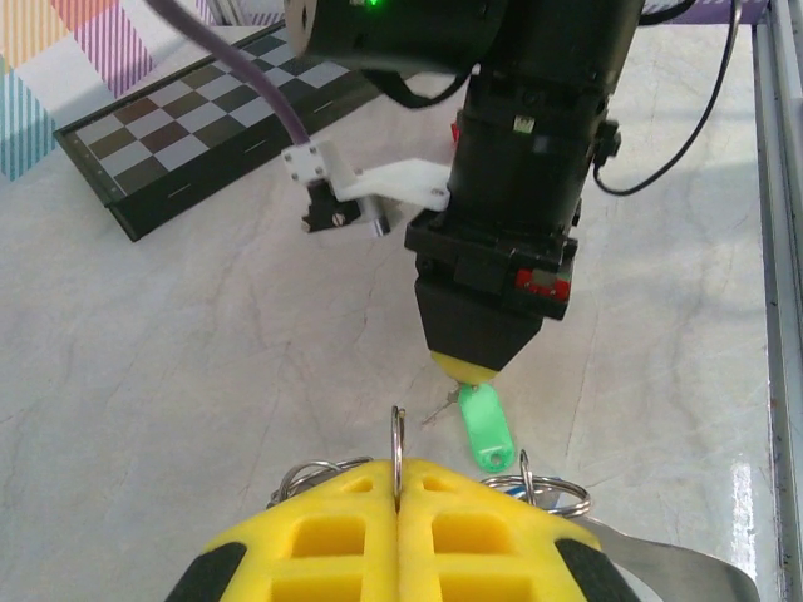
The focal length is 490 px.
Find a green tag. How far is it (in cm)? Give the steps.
Location: (483, 414)
Edges: (467, 432), (506, 421)
Apparent size = √((506 − 467)² + (432 − 421)²) = 41 px
Real size ≈ 2.1 cm
Distance from the camera = focal length × real size ÷ apparent size = 490 × 2.1 ÷ 41 = 25.1 cm
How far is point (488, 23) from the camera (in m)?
0.148
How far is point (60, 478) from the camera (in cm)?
29.8
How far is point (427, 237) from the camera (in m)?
0.192
